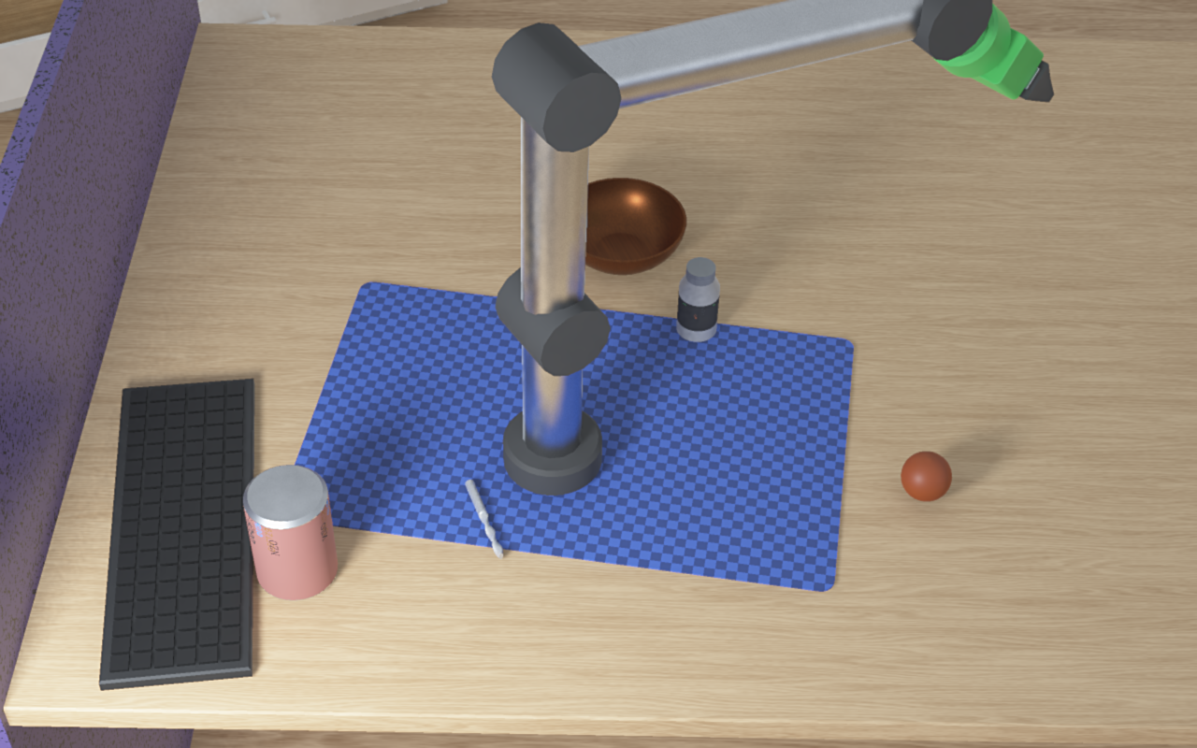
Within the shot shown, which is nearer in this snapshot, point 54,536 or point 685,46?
point 685,46

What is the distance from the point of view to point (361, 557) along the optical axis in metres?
1.669

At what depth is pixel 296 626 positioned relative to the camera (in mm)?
1612

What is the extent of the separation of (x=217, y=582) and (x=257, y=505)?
0.343 feet

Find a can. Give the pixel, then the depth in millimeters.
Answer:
[291,532], 1561 millimeters

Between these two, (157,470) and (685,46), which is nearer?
(685,46)

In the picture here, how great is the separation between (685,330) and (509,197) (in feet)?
0.980

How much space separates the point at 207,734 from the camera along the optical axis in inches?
90.73

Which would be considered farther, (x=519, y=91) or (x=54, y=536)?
(x=54, y=536)

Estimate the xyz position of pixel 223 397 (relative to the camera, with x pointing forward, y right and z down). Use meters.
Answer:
(1.787, -0.372, 0.024)

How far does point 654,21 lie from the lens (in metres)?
3.439

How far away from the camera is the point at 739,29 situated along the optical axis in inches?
58.35

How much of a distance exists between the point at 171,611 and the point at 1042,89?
95.4cm

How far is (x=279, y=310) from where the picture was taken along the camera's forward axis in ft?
6.235

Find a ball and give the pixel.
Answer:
(926, 476)

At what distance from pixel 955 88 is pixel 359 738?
1.108 m

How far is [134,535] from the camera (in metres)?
1.663

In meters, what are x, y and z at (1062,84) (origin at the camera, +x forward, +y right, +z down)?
(2.206, 0.570, -0.355)

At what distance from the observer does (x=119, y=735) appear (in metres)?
1.937
